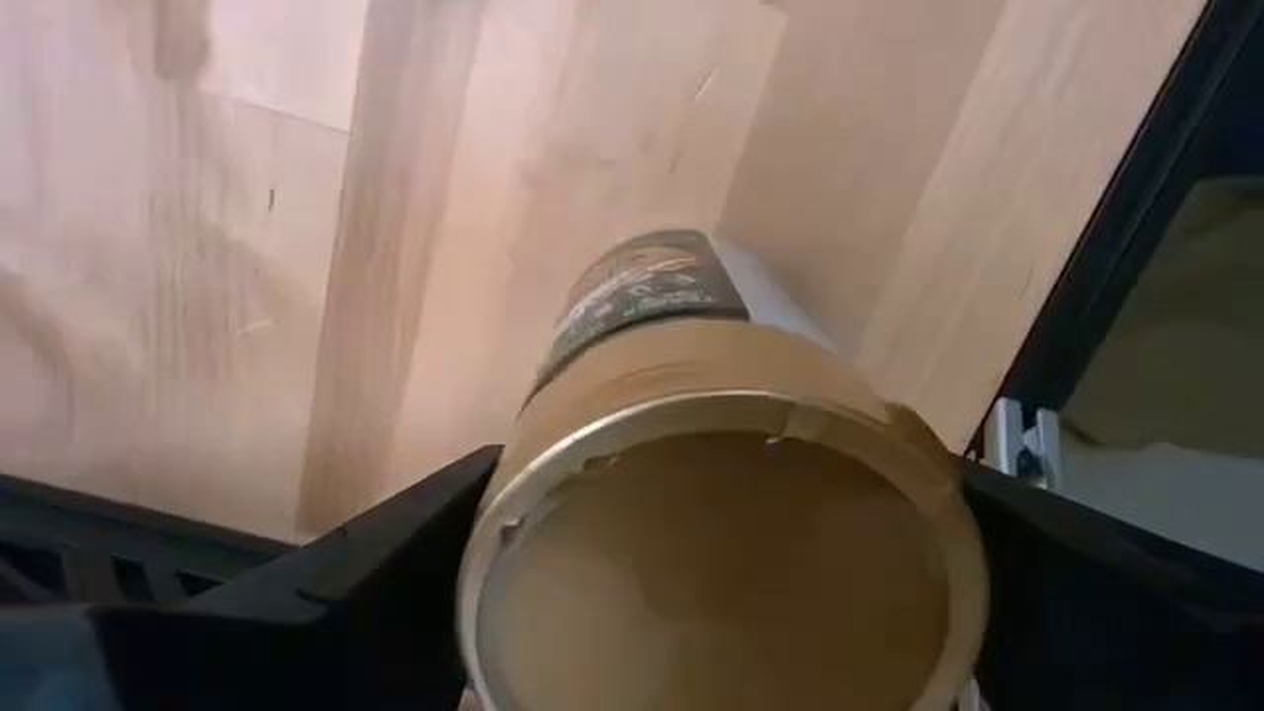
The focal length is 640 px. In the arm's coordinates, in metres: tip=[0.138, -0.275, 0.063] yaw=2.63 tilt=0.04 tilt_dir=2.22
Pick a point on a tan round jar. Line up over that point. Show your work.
Tan round jar: at (721, 502)
Spot straight below the gripper: (695, 472)
Error right in the picture ≈ -0.002 m
Error up in the picture ≈ 0.018 m (measured parallel to the ground, though from here the point appears below the landing spot)
Picture right, in the arm's axes = (cos(yaw), sin(yaw)) = (cos(2.63), sin(2.63)) = (-0.872, 0.490)
Picture up, in the arm's axes = (-sin(yaw), cos(yaw)) = (-0.490, -0.872)
Move = error right × picture right + error up × picture up = -0.002 × (-0.872, 0.490) + 0.018 × (-0.490, -0.872) = (-0.007, -0.017) m
Goal = tip + move = (0.138, -0.275) + (-0.007, -0.017) = (0.131, -0.292) m
Length of the move = √((-0.007)² + (-0.017)²) = 0.018 m
Lined up before the move (within 0.02 m)? 0.018 < 0.02, so yes
